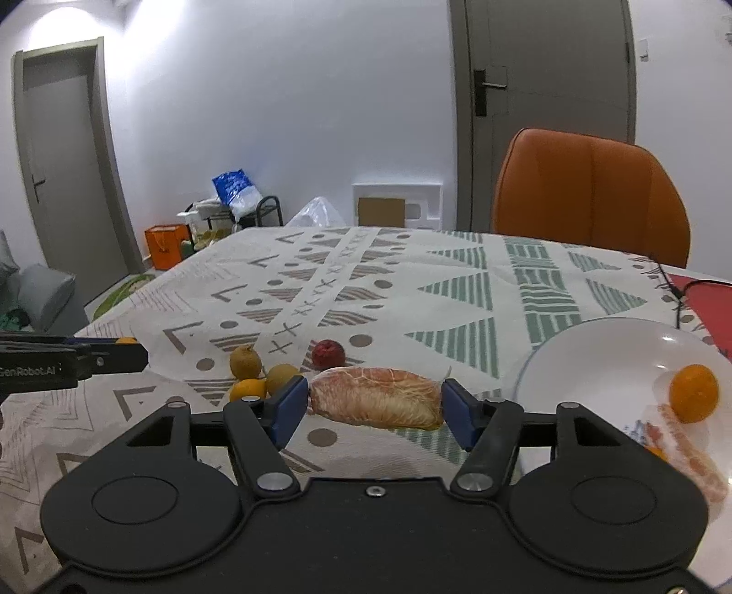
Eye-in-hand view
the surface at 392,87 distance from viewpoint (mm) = 1398
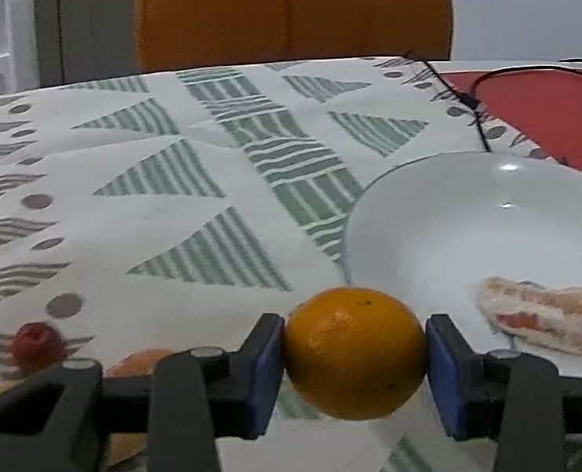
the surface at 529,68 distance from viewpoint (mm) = 601
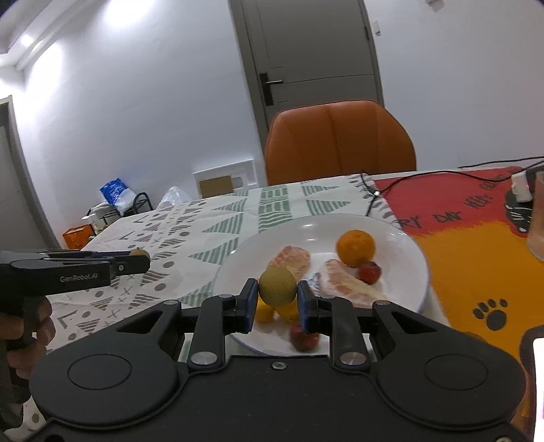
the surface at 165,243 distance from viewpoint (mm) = 416
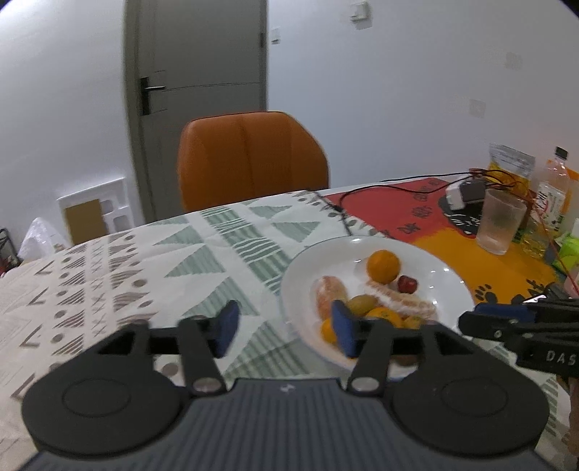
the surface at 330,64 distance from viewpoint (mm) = 1033
